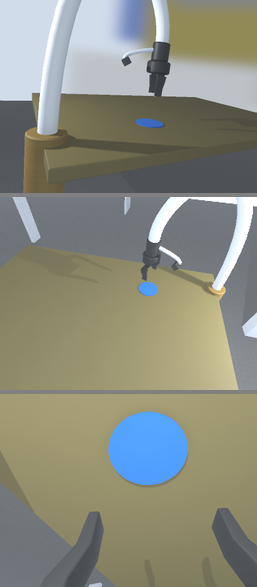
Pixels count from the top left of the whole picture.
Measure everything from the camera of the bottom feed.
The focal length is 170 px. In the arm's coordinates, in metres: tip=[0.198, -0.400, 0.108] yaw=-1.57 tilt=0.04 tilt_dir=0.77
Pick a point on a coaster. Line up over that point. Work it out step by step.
Coaster: at (148, 448)
Going straight down, the gripper lands at: (152, 457)
Gap right in the image ~ -0.005 m
Gap up in the image ~ 0.012 m
Image right, in the arm's axes = (cos(yaw), sin(yaw)) = (cos(-1.57), sin(-1.57)) = (0.001, -1.000)
Image up, in the arm's axes = (-sin(yaw), cos(yaw)) = (1.000, 0.001)
Move = gap right * image right + gap up * image up = -0.005 * (0.001, -1.000) + 0.012 * (1.000, 0.001) = (0.012, 0.005) m
New position = tip + move = (0.198, -0.400) + (0.012, 0.005) = (0.210, -0.395) m
Distance to move = sqrt(0.012**2 + 0.005**2) = 0.013 m
Lined up before moving (within 0.02 m)? 0.013 < 0.02, so yes
